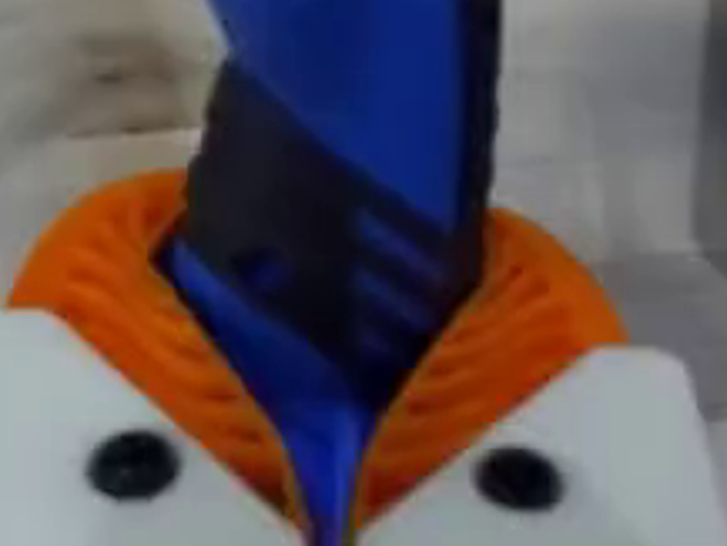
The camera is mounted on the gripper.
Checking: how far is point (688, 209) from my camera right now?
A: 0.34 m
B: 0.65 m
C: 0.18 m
A
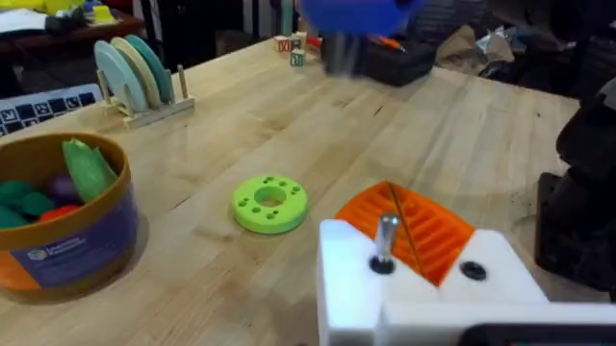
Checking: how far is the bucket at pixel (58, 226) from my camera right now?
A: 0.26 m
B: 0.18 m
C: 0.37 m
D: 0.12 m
A
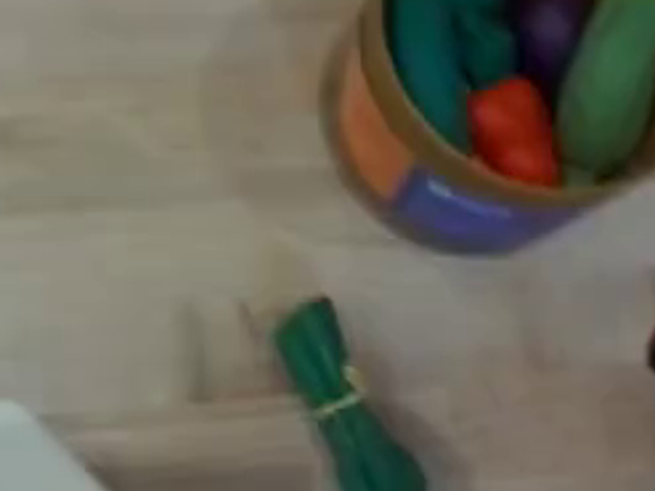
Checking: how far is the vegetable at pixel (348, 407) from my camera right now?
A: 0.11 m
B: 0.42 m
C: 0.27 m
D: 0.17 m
B
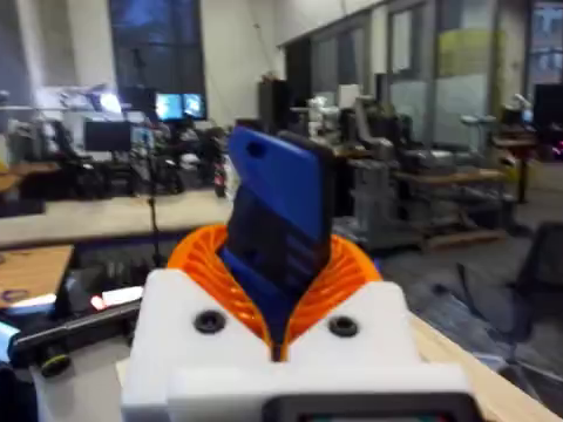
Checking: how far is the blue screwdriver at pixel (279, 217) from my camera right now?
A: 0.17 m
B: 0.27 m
A
